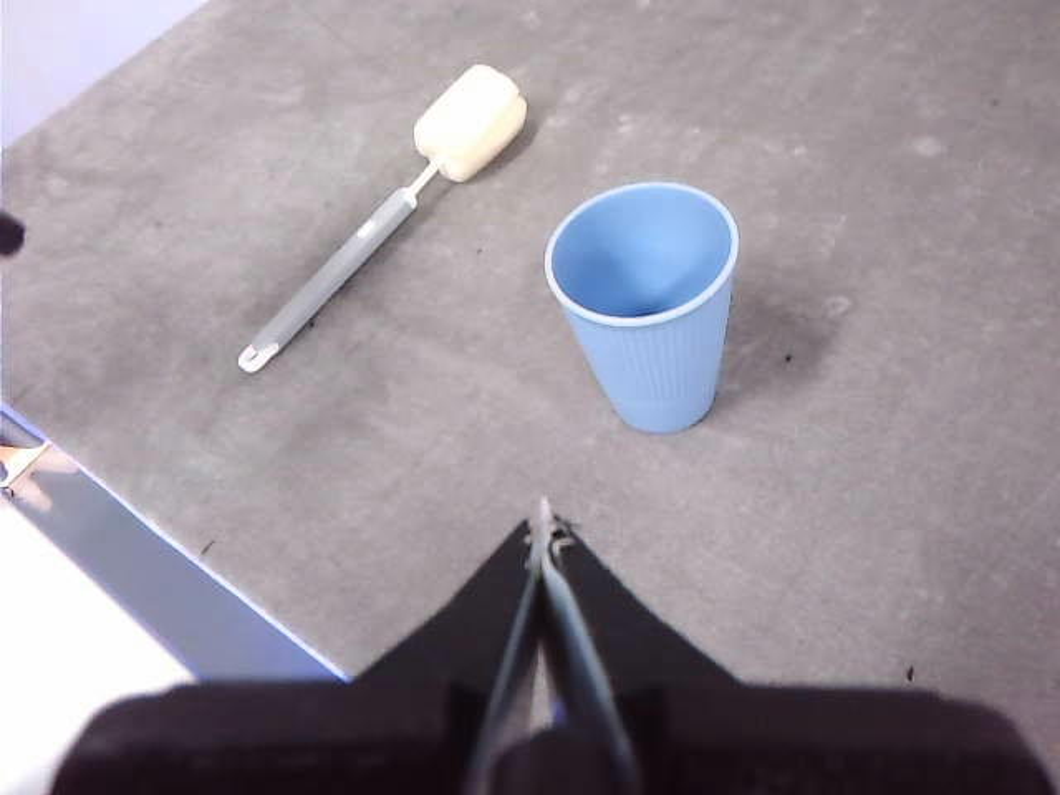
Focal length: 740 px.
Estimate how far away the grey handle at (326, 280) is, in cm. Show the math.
True size ≈ 16.1 cm
Edges: (243, 367), (411, 193)
Apparent size = sqrt((411 - 243)^2 + (367 - 193)^2) = 242 px
Distance = focal length * true size / apparent size = 740 * 16.1 / 242 = 49.2 cm
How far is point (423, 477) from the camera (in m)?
0.402
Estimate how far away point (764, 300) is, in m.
0.416
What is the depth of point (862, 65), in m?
0.507
